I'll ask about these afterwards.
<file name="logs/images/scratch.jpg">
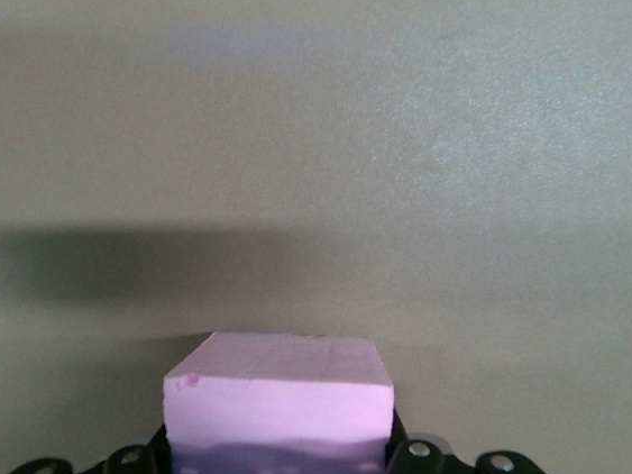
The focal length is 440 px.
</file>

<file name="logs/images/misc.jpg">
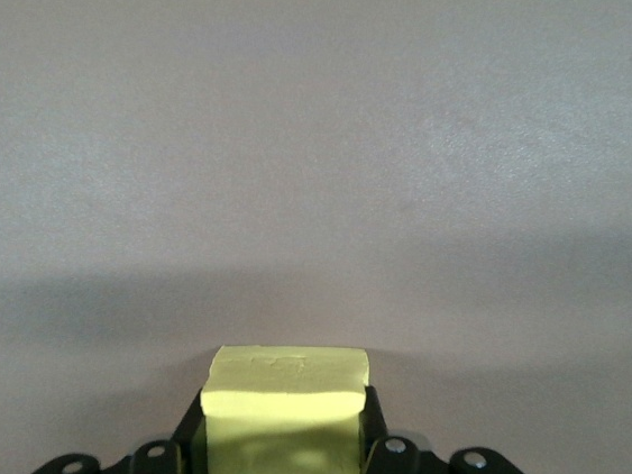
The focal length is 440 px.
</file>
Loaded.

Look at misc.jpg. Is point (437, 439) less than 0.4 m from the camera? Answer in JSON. {"estimate": true}
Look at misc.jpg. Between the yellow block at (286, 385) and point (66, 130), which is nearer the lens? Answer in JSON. {"estimate": "yellow block at (286, 385)"}
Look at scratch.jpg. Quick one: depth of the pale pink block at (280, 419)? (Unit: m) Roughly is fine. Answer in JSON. {"estimate_m": 0.11}
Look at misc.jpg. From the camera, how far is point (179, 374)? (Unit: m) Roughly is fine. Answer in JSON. {"estimate_m": 0.19}
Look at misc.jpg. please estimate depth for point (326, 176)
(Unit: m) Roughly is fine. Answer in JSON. {"estimate_m": 0.19}
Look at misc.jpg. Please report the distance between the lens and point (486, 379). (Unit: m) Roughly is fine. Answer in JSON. {"estimate_m": 0.19}
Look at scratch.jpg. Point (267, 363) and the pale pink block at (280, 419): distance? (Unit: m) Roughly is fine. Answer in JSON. {"estimate_m": 0.02}
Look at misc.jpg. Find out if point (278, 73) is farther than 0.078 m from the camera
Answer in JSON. {"estimate": true}
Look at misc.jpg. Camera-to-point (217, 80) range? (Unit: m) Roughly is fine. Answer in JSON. {"estimate_m": 0.19}
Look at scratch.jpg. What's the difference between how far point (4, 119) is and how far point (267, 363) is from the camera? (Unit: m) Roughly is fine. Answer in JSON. {"estimate_m": 0.03}
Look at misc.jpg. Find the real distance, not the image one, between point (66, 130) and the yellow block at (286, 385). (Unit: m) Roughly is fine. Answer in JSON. {"estimate_m": 0.14}
